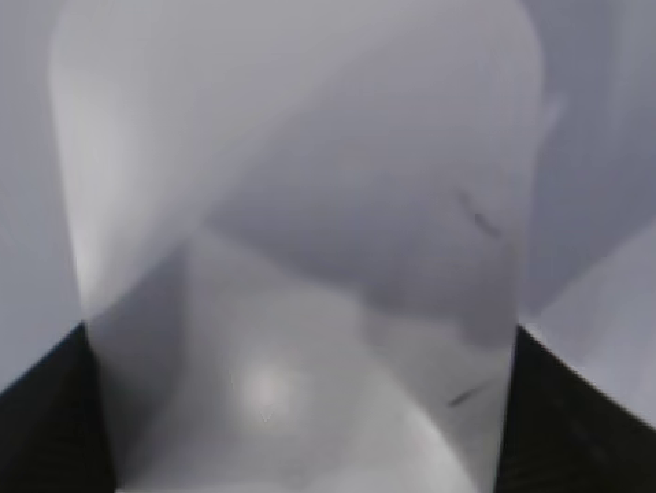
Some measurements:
How far is the eraser located at (300,222) from where the picture was taken? Roughly is fine. Answer: Approx. 9 cm
How far is the surface at (301,412) from me, looking through this camera? Roughly is fine. Answer: Approx. 10 cm
Work out how far the surface at (358,249) is from the camera's viewpoint. Roughly is fine. Answer: Approx. 9 cm
depth from camera for the surface at (451,199)
Roughly is fine. Answer: Approx. 9 cm
For this image, determine the depth of the surface at (403,433). Roughly is fine. Answer: Approx. 10 cm
At what distance from the camera does the surface at (375,277) appear? Roughly is fine. Answer: Approx. 9 cm
